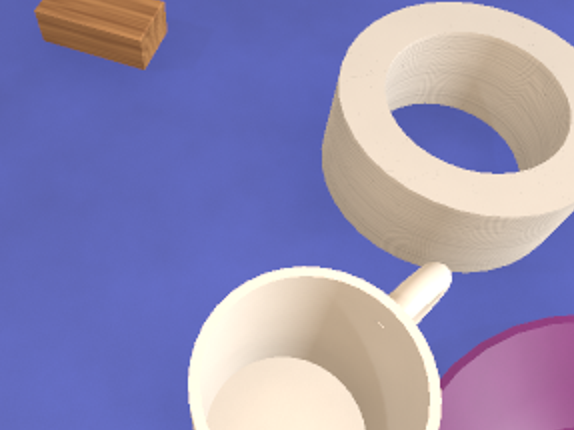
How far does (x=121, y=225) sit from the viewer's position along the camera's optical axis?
0.267m

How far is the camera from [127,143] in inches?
11.41

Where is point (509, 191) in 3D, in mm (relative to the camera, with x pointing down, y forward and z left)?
(-9, 238, -82)

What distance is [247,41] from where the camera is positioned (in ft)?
1.087

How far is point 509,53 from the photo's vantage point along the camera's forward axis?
0.282m

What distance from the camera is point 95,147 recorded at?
0.287 m

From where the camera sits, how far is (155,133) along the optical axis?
0.294 m

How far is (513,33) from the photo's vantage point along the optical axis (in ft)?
0.925

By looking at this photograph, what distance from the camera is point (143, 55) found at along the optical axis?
304 mm
